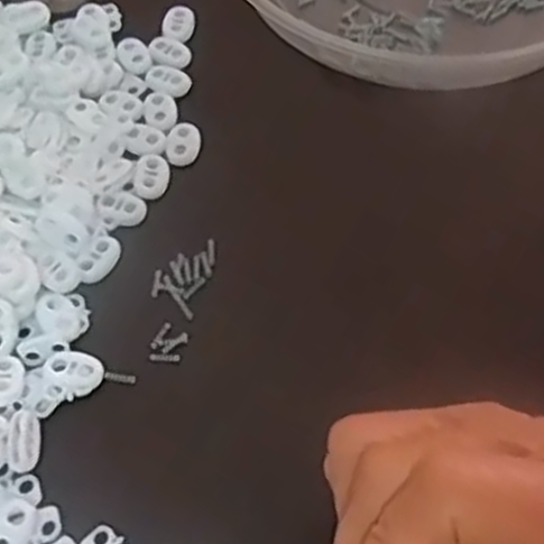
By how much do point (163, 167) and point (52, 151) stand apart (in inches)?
1.90

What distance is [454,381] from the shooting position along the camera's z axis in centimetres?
38.1

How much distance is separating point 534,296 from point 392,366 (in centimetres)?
7.8

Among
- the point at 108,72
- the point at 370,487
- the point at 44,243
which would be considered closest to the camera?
the point at 370,487

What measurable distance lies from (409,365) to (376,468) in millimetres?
179

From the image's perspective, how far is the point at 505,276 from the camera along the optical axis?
1.219ft

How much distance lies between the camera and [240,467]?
0.399m

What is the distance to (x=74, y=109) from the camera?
1.254ft

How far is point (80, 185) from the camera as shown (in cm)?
36.3

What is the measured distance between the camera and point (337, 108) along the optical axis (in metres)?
0.390

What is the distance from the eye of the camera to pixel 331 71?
395 millimetres

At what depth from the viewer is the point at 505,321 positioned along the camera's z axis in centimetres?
37.2

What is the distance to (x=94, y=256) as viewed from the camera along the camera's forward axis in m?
0.355

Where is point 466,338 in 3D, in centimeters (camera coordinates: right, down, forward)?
(9.5, 3.2, 38.0)

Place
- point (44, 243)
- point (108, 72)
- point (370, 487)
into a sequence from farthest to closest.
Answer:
point (108, 72), point (44, 243), point (370, 487)

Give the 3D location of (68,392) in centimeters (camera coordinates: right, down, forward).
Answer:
(-7.6, 4.5, 32.5)

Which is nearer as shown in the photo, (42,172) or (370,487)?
(370,487)

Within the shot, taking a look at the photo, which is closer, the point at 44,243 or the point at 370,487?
the point at 370,487

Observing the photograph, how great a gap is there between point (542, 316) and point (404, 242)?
2.97 inches

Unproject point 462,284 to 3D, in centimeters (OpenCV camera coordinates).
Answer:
(9.3, 0.6, 37.9)

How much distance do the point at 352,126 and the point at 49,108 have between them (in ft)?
0.461

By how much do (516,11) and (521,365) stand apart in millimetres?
189
